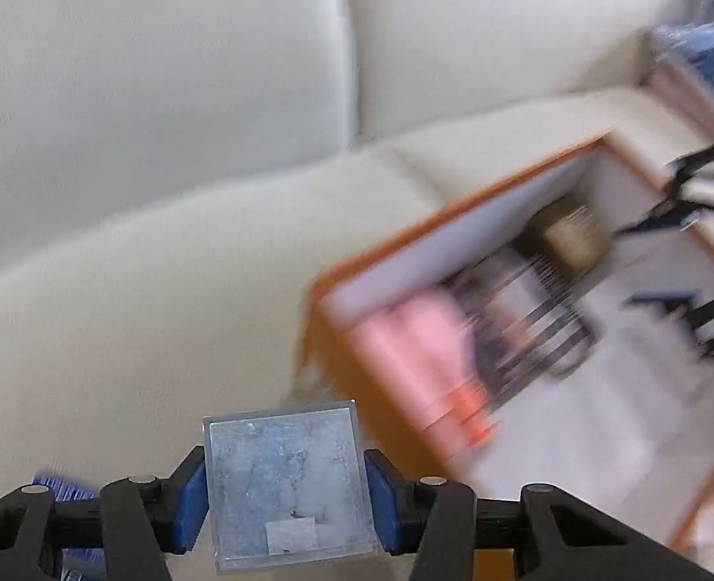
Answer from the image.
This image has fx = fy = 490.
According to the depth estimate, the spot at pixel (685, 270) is 32.8 centimeters from the camera.
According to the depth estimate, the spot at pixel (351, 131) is 53.2 centimeters from the camera.
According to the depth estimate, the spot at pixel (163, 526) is 8.4 centimeters from the camera.
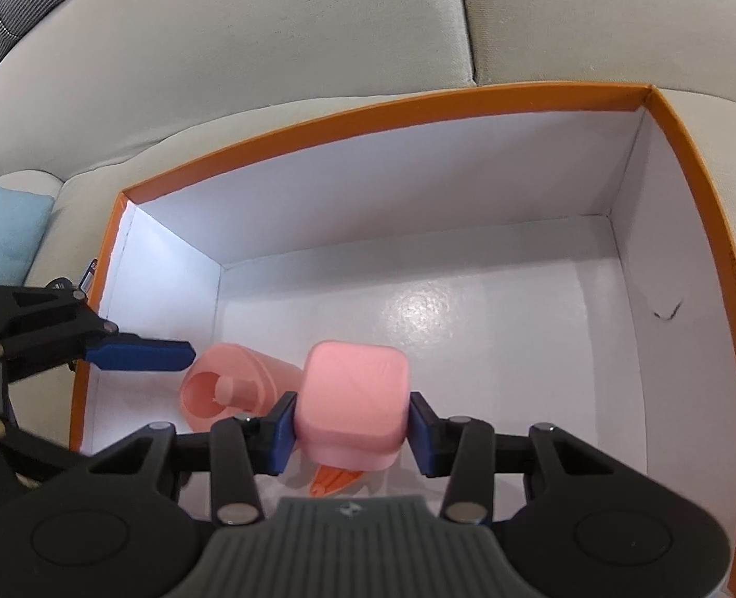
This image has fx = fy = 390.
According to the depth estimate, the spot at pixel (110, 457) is 6.6 centimeters from the camera.
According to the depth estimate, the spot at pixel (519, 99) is 14.4 centimeters from the camera.
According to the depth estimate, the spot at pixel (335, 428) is 11.6 centimeters from the camera.
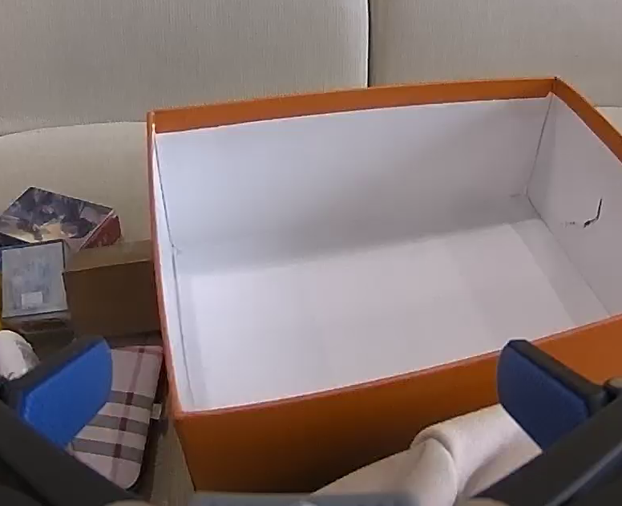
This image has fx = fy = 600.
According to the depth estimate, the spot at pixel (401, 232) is 43.6 centimeters from the camera.
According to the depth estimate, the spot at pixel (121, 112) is 59.6 centimeters from the camera.
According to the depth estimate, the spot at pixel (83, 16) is 54.5 centimeters from the camera.
